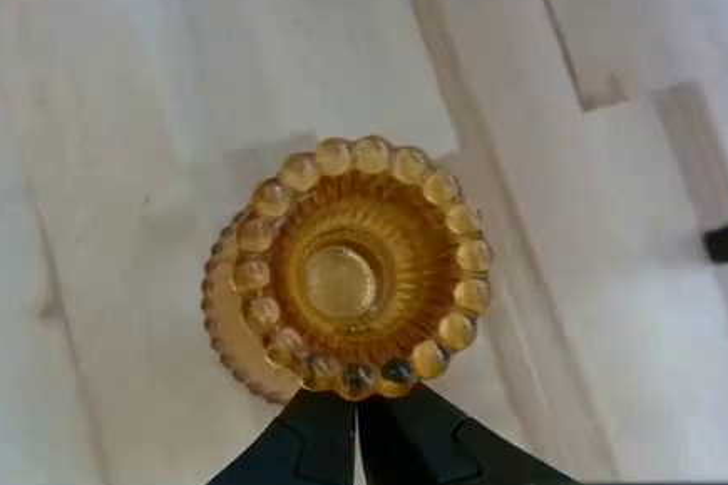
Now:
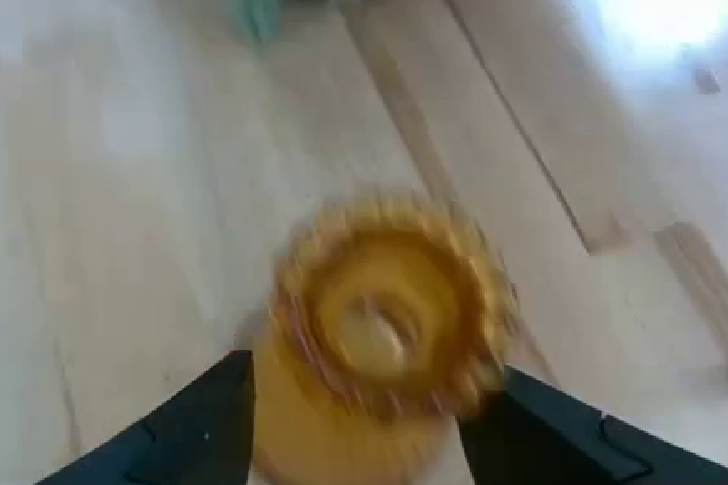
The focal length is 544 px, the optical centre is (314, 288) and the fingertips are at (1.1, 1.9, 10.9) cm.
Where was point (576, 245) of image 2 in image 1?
[570, 98]
